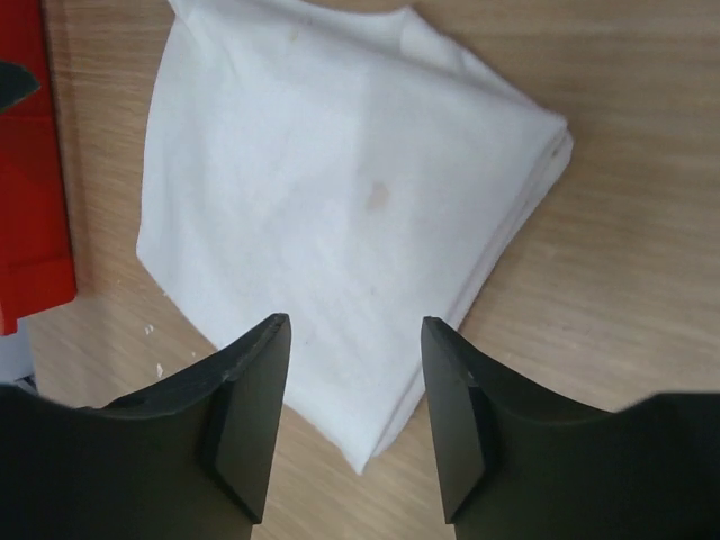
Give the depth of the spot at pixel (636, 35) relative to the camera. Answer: The spot at pixel (636, 35) sits 16.1 centimeters from the camera.
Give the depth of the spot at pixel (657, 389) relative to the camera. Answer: The spot at pixel (657, 389) sits 18.4 centimeters from the camera.
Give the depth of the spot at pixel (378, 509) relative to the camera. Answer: The spot at pixel (378, 509) sits 30.0 centimeters from the camera.
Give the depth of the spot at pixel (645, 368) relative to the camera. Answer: The spot at pixel (645, 368) sits 18.5 centimeters from the camera.
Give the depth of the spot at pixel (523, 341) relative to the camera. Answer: The spot at pixel (523, 341) sits 21.4 centimeters from the camera.
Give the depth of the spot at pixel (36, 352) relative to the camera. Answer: The spot at pixel (36, 352) sits 64.5 centimeters from the camera.
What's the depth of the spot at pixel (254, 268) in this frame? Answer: The camera depth at the spot at pixel (254, 268) is 26.7 centimeters.
